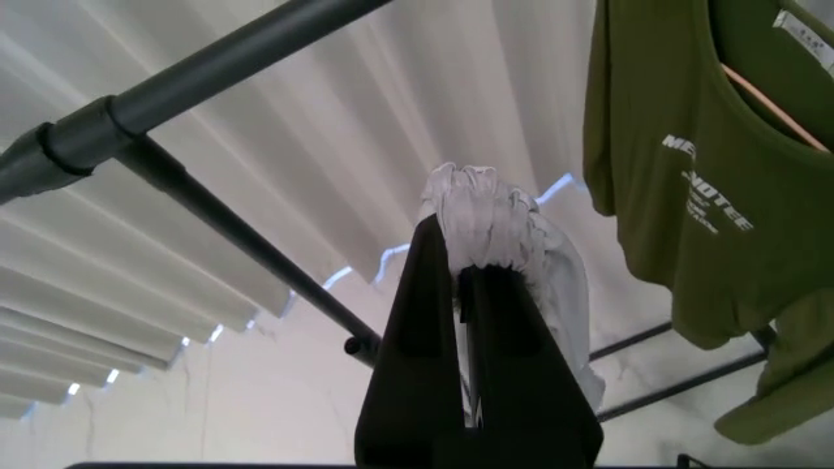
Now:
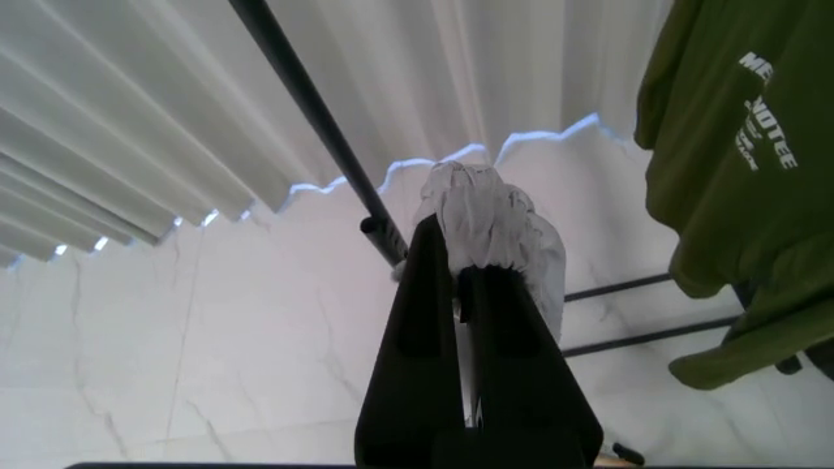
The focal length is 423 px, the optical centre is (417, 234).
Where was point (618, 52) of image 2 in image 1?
[574, 117]
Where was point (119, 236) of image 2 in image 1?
[128, 366]
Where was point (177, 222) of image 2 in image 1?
[185, 342]
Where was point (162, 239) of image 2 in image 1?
[171, 362]
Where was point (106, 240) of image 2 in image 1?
[117, 372]
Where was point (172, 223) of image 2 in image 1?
[180, 344]
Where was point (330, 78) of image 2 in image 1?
[310, 188]
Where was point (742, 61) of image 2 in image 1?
[665, 143]
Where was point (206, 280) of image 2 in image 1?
[218, 398]
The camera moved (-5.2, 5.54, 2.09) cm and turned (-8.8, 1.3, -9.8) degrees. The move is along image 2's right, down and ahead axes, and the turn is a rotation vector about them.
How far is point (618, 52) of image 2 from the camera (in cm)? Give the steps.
Match in image 1: (574, 117)
Lens distortion: small
Without the rotation = (574, 117) rotated by (8.8, -1.3, 9.8) degrees = (595, 75)
Shift in x = 595 - 618 = -23 px
Pixels from centre = 595 - 417 = 178 px
Depth = (focal length * move right - pixels from centre * move ahead) / shift = (423 * (-5.2) - 178 * 2.09) / (-23) = (-2199.6 - 372.02) / (-23) = -2571.62 / (-23) = 111.8 cm
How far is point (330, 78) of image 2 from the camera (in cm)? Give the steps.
Match in image 1: (310, 188)
Lens distortion: small
Without the rotation = (310, 188) rotated by (8.8, -1.3, 9.8) degrees = (312, 101)
Shift in y = 101 - 78 = 23 px
Pixels from centre = 101 - 234 = -133 px
Depth = (focal length * move down - pixels from centre * move ahead) / shift = (423 * 5.54 - (-133) * 2.09) / 23 = (2343.42 - (-277.97)) / 23 = 2621.39 / 23 = 114.0 cm
